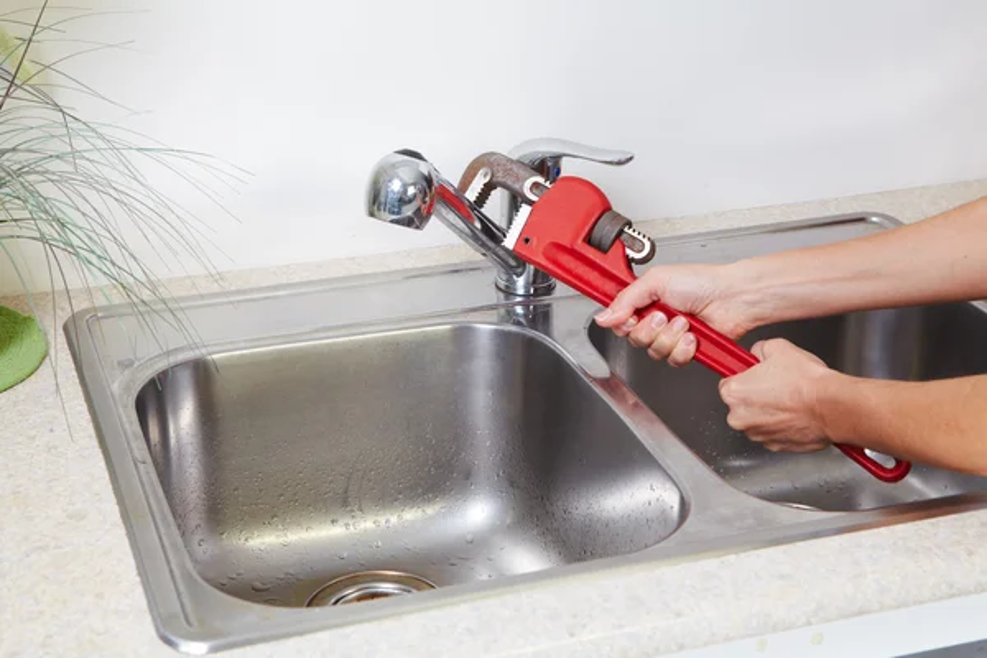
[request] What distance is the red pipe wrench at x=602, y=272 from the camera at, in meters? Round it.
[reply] That's 1.57 meters.
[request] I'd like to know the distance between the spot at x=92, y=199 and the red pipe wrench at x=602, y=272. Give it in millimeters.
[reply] I get 431 millimeters.
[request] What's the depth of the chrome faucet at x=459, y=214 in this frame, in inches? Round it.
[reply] Close to 62 inches.
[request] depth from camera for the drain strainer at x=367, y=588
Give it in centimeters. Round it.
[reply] Estimated at 158 centimeters.
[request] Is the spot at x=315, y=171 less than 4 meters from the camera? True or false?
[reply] true
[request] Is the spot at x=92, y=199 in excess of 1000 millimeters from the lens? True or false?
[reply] true
